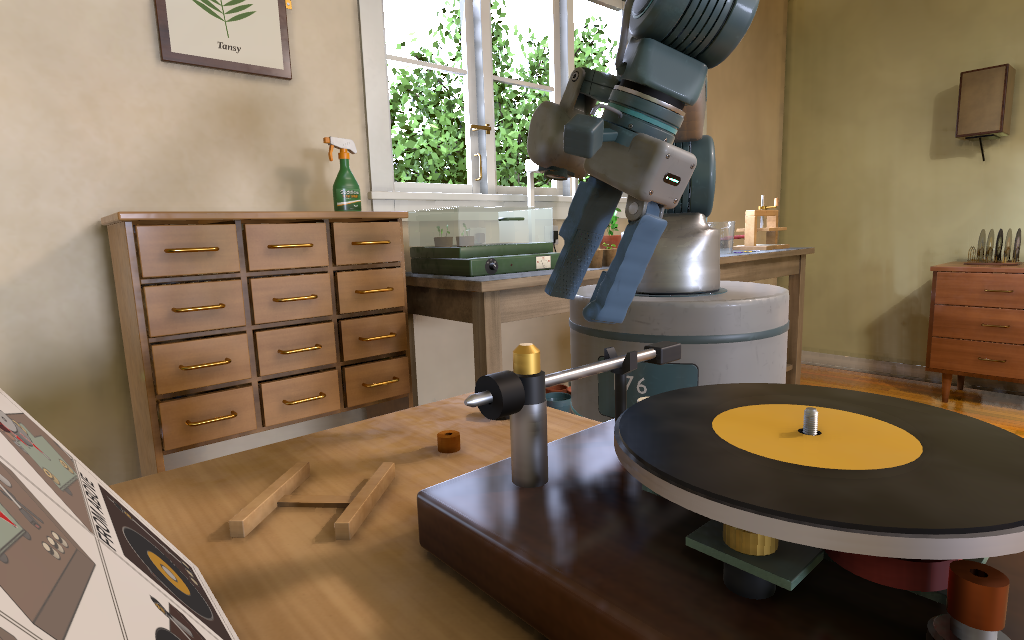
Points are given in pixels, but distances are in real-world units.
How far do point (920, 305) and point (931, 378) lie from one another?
45.0 cm

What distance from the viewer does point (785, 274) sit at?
2838 mm

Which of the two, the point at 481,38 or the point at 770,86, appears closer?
the point at 481,38

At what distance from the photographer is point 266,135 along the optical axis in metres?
1.735

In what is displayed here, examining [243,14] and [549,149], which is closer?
[549,149]

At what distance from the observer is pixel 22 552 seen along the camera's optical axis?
0.444ft

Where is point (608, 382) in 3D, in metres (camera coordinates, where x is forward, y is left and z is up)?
(0.835, -0.142, -0.092)

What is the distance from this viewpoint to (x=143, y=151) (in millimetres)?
1534

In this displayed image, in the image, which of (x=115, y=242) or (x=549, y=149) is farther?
(x=115, y=242)

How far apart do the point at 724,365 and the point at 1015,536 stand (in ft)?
2.006

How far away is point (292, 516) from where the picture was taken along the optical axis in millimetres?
390

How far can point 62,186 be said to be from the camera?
4.689ft

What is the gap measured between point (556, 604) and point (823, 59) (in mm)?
4401

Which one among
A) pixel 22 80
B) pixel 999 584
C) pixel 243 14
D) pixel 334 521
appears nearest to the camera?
pixel 999 584

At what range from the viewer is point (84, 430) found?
1506 mm

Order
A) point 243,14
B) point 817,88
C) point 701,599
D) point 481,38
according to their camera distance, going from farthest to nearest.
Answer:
point 817,88, point 481,38, point 243,14, point 701,599

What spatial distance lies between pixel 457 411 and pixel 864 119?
3981 mm

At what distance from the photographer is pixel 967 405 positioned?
3.026 metres

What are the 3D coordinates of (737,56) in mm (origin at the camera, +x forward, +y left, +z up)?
(3475, -1378, 1611)

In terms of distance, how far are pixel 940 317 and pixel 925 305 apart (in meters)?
0.519

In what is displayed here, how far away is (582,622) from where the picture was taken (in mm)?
237

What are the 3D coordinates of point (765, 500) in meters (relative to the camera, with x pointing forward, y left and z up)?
(0.201, -0.090, -0.064)

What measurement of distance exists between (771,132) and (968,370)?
188.0cm
